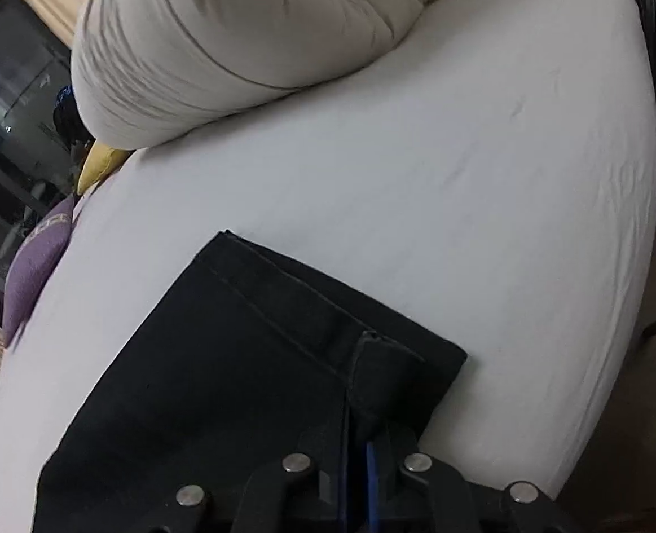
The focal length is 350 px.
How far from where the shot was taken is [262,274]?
17.6 centimetres

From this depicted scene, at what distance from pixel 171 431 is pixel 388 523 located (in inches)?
5.18

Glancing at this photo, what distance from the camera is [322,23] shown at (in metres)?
0.237

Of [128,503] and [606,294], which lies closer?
[606,294]

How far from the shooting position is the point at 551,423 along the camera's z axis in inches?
3.22

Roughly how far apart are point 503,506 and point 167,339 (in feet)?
0.612

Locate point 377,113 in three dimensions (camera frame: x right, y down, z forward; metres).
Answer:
(0.032, -0.108, 0.224)

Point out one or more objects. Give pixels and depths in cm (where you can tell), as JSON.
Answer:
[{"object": "duvet", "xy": [240, 16]}, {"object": "bed", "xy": [465, 168], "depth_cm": 15.6}, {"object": "pants", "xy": [240, 366], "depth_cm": 15.0}]

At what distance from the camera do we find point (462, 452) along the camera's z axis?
0.299 feet

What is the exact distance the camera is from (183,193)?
324mm

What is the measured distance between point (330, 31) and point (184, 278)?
228mm

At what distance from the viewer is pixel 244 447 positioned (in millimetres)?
128

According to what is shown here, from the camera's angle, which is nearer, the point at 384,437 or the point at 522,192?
the point at 384,437

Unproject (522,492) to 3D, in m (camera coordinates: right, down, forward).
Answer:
(0.045, 0.052, 0.059)

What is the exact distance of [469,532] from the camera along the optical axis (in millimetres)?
49

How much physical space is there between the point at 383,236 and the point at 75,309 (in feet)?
1.441

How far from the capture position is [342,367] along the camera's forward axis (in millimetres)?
129

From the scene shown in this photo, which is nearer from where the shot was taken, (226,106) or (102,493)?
(102,493)
